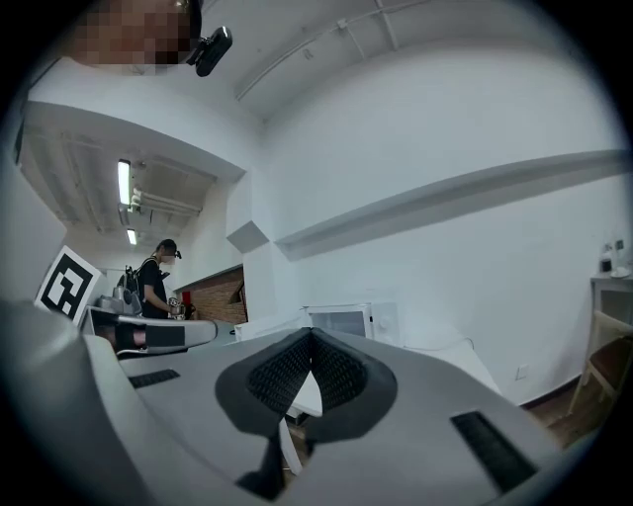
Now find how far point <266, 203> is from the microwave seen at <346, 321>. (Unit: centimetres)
About 101.5 cm.
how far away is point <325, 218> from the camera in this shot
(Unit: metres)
0.851 m, roughly.
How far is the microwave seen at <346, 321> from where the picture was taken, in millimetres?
Around 739 mm.
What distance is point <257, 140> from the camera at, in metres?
Maybe 1.283 m.
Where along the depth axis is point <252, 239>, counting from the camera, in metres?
It's about 1.101 m away.
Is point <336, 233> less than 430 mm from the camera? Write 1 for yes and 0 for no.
0
